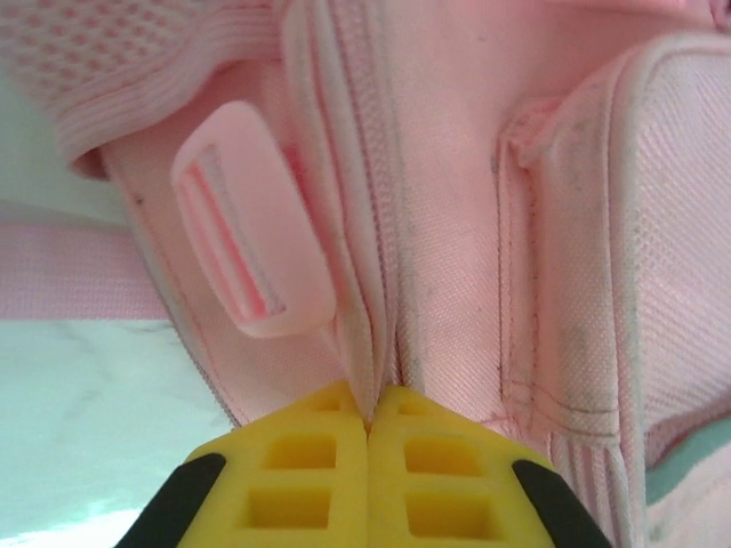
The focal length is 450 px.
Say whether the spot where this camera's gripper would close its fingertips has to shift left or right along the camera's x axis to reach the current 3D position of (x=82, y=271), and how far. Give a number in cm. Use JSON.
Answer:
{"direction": "left", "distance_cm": 7.9}

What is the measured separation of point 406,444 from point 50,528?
124 mm

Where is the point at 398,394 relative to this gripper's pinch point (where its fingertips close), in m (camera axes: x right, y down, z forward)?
(0.006, -0.007, -0.011)

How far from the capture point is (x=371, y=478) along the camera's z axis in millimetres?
59

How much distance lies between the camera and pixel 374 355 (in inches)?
3.38

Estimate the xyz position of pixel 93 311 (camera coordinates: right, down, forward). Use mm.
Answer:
(-77, 11, 125)

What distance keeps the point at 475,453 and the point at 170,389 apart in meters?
0.112

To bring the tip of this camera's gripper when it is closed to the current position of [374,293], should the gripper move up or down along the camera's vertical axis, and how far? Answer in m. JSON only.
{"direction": "up", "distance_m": 0.026}

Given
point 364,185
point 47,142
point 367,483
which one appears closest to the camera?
point 367,483

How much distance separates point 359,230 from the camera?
83mm

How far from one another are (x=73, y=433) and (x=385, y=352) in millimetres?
104

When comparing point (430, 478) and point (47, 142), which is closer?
point (430, 478)

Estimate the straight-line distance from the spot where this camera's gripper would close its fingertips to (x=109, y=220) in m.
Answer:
0.090

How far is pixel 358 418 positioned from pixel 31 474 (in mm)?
110

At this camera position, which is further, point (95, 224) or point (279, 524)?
point (95, 224)

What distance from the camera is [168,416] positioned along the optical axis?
14.5 cm

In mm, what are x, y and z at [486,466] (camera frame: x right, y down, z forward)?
(17, 27, 62)

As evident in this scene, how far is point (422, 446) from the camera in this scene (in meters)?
0.070

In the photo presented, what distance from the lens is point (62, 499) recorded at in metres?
0.130

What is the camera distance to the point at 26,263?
0.116 meters

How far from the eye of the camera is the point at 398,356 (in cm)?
9.4

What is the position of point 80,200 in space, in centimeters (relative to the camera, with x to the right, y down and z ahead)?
(-7.7, -2.0, 12.0)

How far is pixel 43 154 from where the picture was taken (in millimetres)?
115

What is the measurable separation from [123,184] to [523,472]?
101 mm

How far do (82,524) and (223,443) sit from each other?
104 mm

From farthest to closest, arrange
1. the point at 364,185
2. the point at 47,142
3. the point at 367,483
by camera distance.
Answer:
1. the point at 47,142
2. the point at 364,185
3. the point at 367,483
